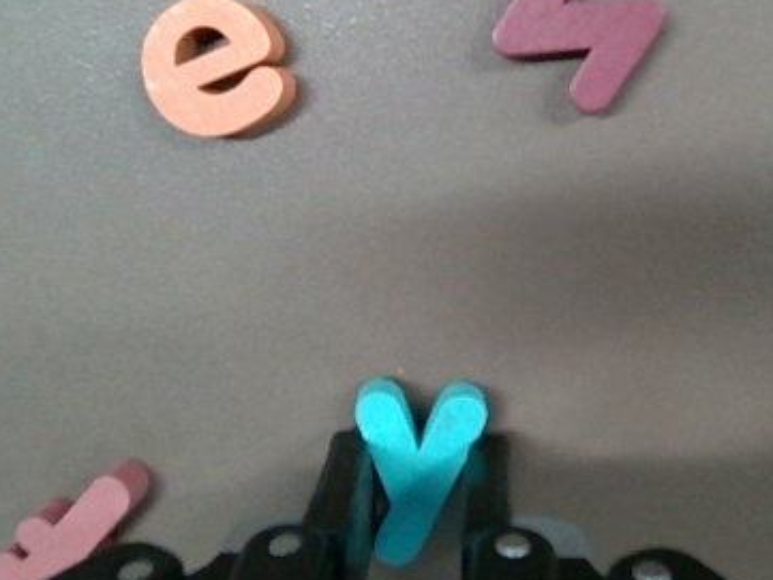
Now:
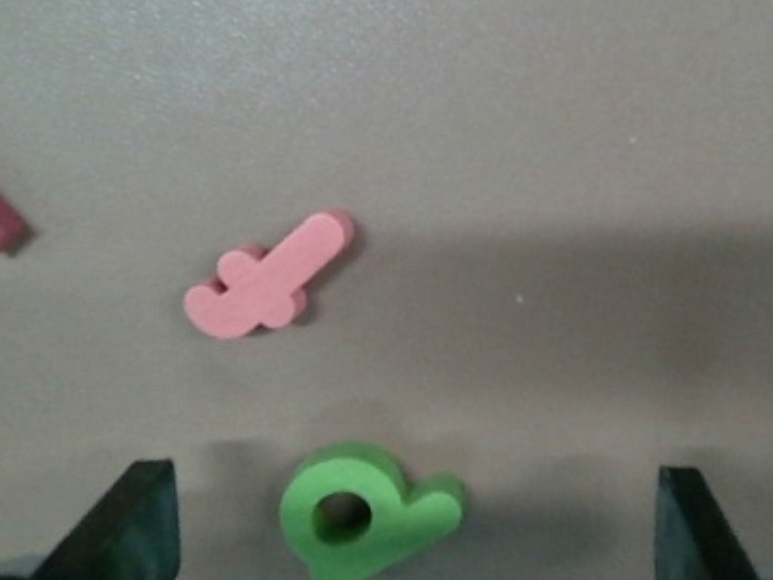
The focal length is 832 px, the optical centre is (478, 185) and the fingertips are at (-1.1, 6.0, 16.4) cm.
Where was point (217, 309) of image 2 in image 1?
[20, 573]
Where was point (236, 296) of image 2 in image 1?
[36, 560]
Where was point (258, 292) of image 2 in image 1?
[55, 555]
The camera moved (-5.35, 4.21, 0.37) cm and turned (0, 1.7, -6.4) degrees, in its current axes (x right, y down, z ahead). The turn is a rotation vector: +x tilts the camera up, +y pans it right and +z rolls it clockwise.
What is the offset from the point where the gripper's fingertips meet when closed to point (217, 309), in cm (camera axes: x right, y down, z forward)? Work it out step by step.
Same point in image 1: (20, 573)
Lens distortion: small
With the camera's turn undone = (20, 573) rotated by (0, -1.7, 6.4) degrees = (-54, 524)
Parallax in x = -54 − 217 = -271 px
Pixels from centre = -54 − 478 = -532 px
Depth = (focal length × move right − pixels from centre × move ahead) / parallax = (832 × (-5.35) − (-532) × 0.37) / (-271) = (-4451.2 − (-196.84)) / (-271) = -4254.36 / (-271) = 15.7 cm
Right of the camera = (x − centre x) × depth / focal length = (217 − 478) × 15.7 / 832 = -4.9 cm
Down from the camera = (y − centre y) × depth / focal length = (309 − 185) × 15.7 / 832 = 2.3 cm
From the fingertips = (right, down, depth) − fingertips = (-4.9, 2.3, 15.7) − (-1.1, 6.0, 16.4) = (-3.8, -3.7, -0.7) cm
Between the fingers? no
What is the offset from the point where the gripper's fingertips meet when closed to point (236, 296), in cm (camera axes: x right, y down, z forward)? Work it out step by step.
Same point in image 1: (36, 560)
Lens distortion: small
With the camera's turn undone = (36, 560) rotated by (0, -1.7, 6.4) degrees = (-36, 513)
Parallax in x = -36 − 236 = -272 px
Pixels from centre = -36 − 478 = -514 px
Depth = (focal length × move right − pixels from centre × move ahead) / parallax = (832 × (-5.35) − (-514) × 0.37) / (-272) = (-4451.2 − (-190.18)) / (-272) = -4261.02 / (-272) = 15.7 cm
Right of the camera = (x − centre x) × depth / focal length = (236 − 478) × 15.7 / 832 = -4.6 cm
Down from the camera = (y − centre y) × depth / focal length = (296 − 185) × 15.7 / 832 = 2.1 cm
From the fingertips = (right, down, depth) − fingertips = (-4.6, 2.1, 15.7) − (-1.1, 6.0, 16.4) = (-3.5, -3.9, -0.7) cm
Between the fingers? no
